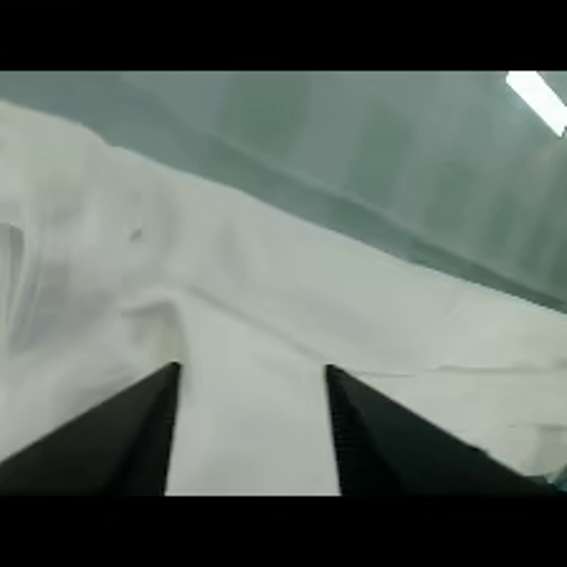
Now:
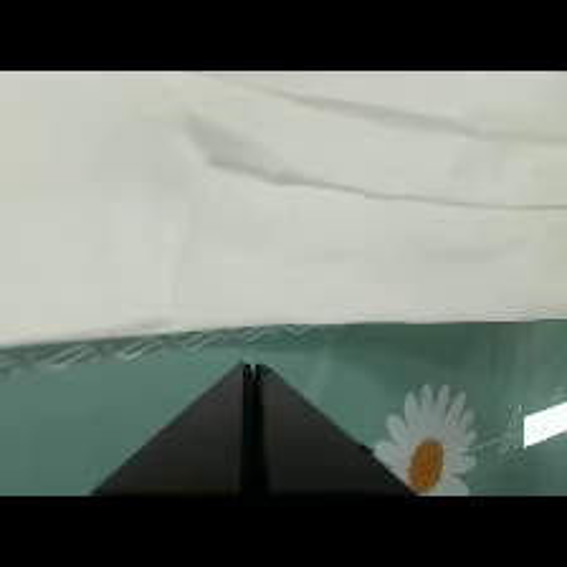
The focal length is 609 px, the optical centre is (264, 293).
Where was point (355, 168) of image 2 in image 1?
[456, 417]
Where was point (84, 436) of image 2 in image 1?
out of view
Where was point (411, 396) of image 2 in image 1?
out of view
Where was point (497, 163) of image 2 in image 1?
[530, 400]
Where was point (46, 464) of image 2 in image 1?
out of view
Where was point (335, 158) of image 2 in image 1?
[449, 412]
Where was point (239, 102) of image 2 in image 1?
[416, 381]
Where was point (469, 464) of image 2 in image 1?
out of view
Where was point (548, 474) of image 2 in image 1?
out of view
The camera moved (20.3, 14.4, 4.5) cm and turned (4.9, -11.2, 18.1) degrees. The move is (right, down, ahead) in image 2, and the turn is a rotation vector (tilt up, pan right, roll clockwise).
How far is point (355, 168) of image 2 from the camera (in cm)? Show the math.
Same point in image 1: (456, 417)
Lens distortion: small
With the camera's turn undone = (456, 417) rotated by (-4.9, 11.2, -18.1) degrees = (643, 392)
Disparity in x = 643 - 355 = 288 px
Pixels from centre = 643 - 264 = 379 px
Depth = (focal length · move right - pixels from centre · move ahead) / disparity = (609 · 20.3 - 379 · 4.5) / 288 = (12362.7 - 1705.5) / 288 = 10657.2 / 288 = 37.0 cm
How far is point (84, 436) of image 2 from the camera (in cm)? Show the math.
Same point in image 1: out of view, so can't triangulate
Estimated depth ≈ 27.8 cm
